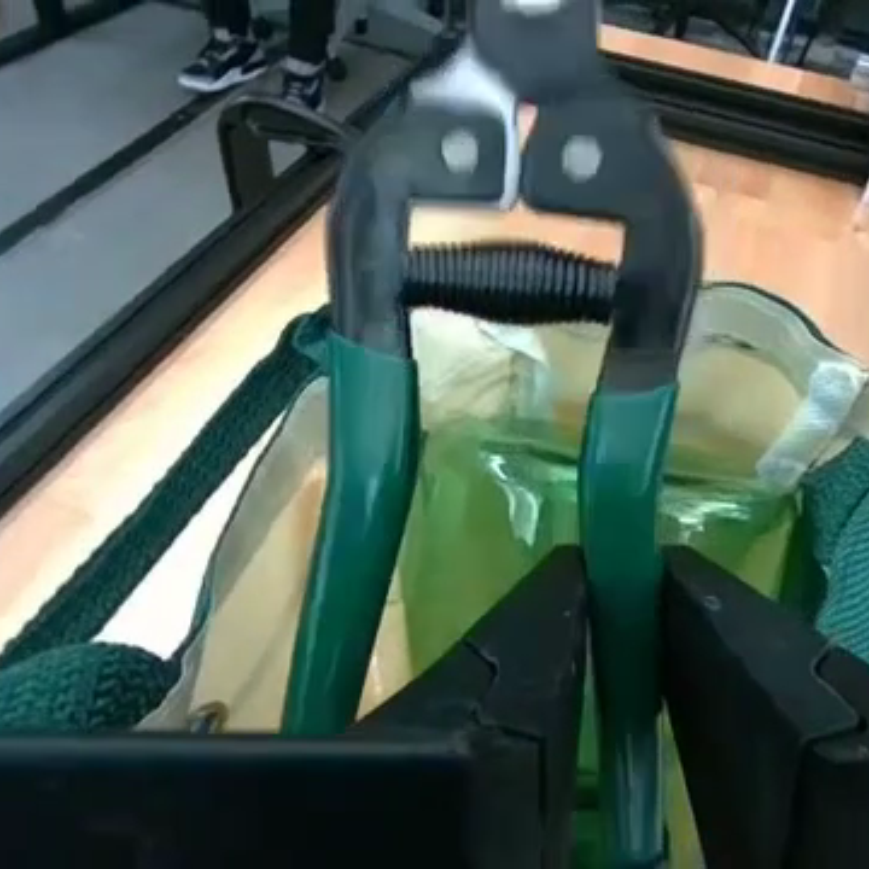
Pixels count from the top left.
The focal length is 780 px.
teleop check: sideways distance from claw to the metal pruning shears located at <488, 266> in mm?
18 mm left
fingertips to the metal pruning shears located at <488, 266>, forward component along the approach axis only in mm?
12 mm
How much do I need to move up or down, in my own frame, to center the gripper on the metal pruning shears located at <488, 266> in mm?
41 mm up
